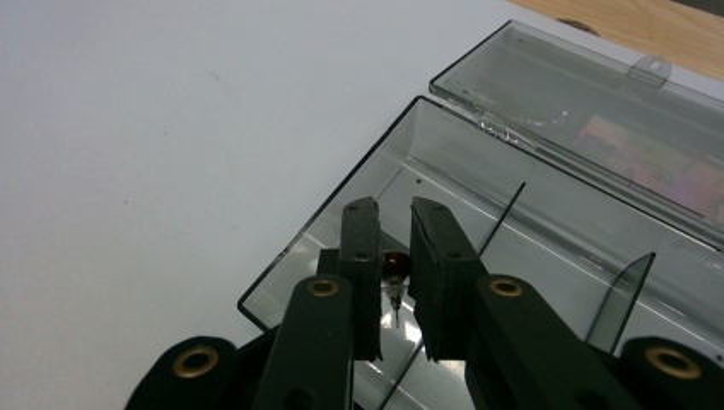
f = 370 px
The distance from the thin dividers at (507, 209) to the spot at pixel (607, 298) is 59 mm.
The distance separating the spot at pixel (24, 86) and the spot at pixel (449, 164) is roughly 289 mm.
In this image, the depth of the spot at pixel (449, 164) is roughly 194 mm.
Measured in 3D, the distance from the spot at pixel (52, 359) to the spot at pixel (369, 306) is 179 mm.
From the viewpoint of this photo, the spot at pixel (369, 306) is 77 mm away.
